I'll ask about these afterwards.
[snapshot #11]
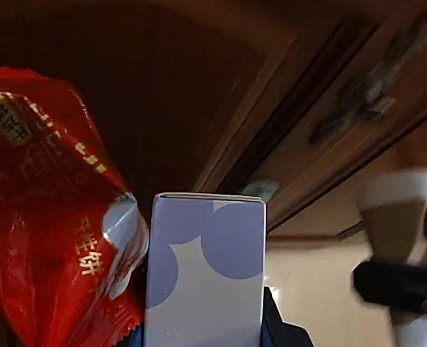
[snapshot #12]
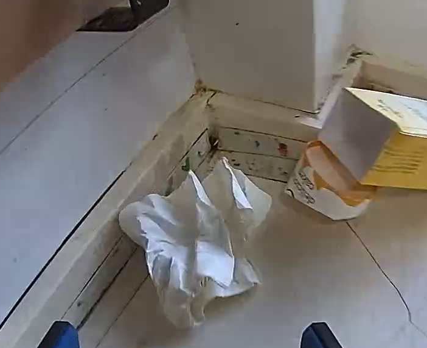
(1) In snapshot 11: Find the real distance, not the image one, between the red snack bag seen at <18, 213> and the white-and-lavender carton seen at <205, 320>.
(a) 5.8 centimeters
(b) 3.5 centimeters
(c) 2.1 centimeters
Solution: a
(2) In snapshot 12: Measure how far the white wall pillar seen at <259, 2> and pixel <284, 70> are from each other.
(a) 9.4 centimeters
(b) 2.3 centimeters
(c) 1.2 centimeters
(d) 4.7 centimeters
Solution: d
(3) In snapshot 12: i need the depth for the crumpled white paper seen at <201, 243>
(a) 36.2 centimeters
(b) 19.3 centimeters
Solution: b
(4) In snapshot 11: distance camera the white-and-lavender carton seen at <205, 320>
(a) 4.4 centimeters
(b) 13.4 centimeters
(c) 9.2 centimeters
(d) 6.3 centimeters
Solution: c
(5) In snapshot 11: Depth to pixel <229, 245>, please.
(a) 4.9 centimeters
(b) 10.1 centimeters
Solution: b
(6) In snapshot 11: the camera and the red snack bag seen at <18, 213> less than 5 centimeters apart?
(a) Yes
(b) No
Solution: b
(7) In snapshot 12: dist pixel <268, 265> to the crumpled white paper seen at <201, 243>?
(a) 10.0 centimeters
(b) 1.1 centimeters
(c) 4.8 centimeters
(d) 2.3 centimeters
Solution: c
